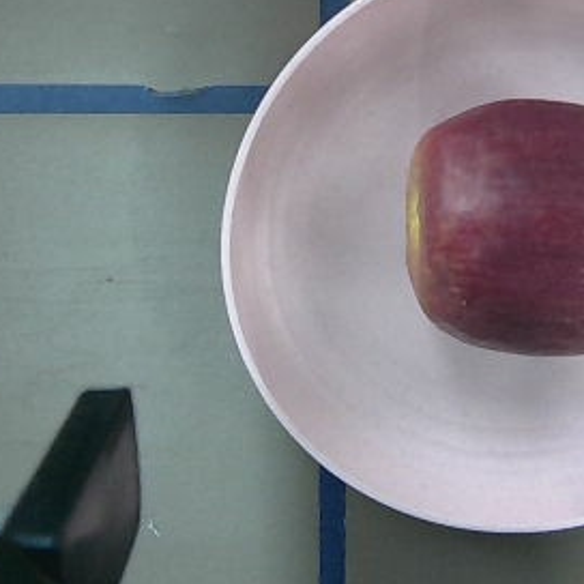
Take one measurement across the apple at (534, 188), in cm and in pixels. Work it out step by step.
Actual size ≈ 7.2 cm
Edge pixels: (534, 99), (534, 353)
Apparent size = 353 - 99 = 254 px
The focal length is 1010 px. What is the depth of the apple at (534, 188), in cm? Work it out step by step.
Depth = focal length · actual size / apparent size = 1010 · 7.2 / 254 = 28.6 cm
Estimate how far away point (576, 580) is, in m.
0.38
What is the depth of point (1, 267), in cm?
35.2
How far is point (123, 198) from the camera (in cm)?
34.7
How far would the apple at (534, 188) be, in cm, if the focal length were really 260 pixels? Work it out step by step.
Depth = focal length · actual size / apparent size = 260 · 7.2 / 254 = 7.4 cm
